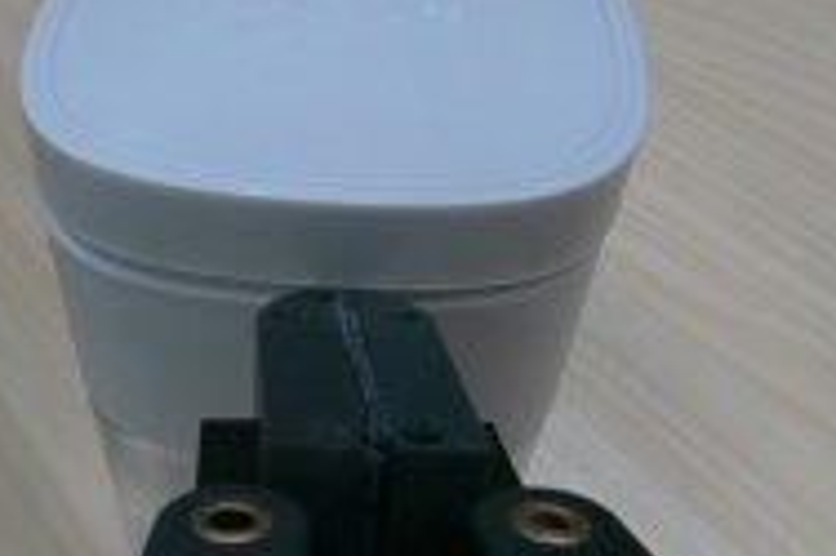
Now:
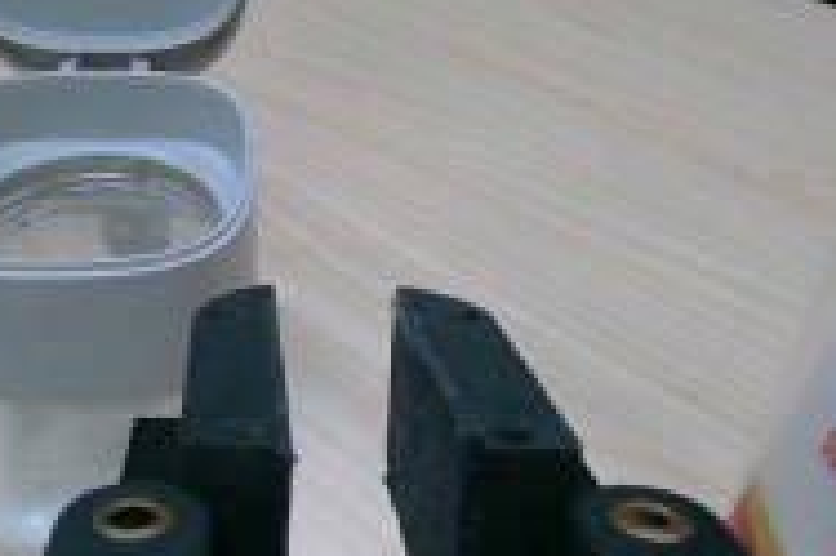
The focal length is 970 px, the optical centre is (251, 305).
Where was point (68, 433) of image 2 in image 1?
hidden
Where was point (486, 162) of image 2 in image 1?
[766, 85]
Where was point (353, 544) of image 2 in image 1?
out of view
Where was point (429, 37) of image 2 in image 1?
out of view
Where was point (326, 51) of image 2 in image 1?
out of view
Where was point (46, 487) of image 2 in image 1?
hidden
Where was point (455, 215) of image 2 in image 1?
[730, 157]
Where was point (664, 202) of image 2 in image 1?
out of view
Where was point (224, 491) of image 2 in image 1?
on the gripper
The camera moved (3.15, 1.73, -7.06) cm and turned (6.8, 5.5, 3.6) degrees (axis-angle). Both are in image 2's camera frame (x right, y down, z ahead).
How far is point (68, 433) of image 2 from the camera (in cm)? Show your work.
In image 1: hidden, so can't triangulate
Estimated depth ≈ 21.6 cm
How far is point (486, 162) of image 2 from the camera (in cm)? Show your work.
In image 1: (766, 85)
Lens distortion: small
With the camera's turn undone = (766, 85) rotated by (-6.8, -5.5, -3.6) degrees = (633, 183)
Disparity in x = 633 − 486 = 147 px
Pixels from centre = 633 − 251 = 382 px
Depth = (focal length × move right − pixels from centre × move ahead) ÷ disparity = (970 × 3.15 − 382 × (-7.06)) ÷ 147 = (3055.5 − (-2696.92)) ÷ 147 = 5752.42 ÷ 147 = 39.1 cm
